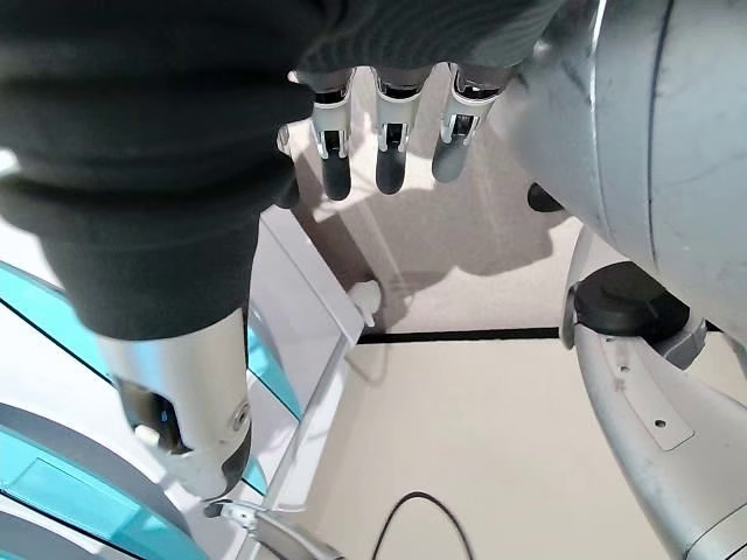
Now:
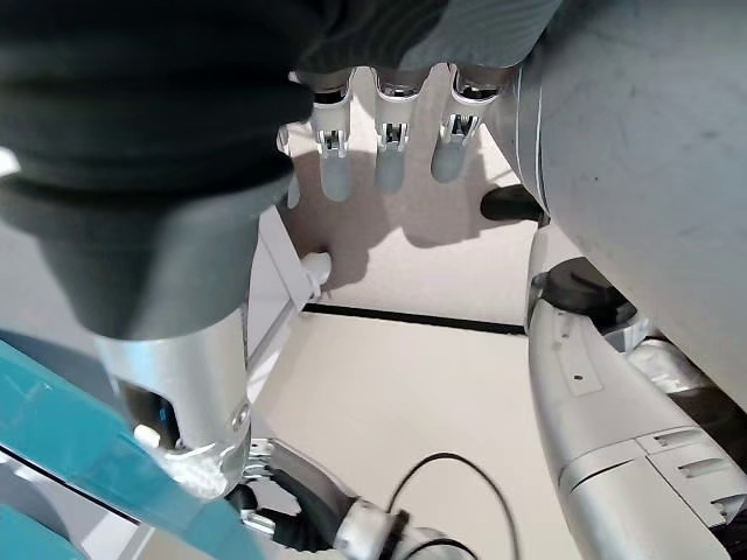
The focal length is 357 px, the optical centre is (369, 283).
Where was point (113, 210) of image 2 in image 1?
on the gripper
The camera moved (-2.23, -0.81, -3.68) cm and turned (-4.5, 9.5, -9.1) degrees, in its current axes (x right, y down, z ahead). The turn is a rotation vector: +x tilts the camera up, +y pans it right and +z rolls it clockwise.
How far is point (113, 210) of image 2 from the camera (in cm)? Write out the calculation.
Same point in image 1: it moves with the camera, so can't triangulate
Estimated depth ~ 4.6 cm
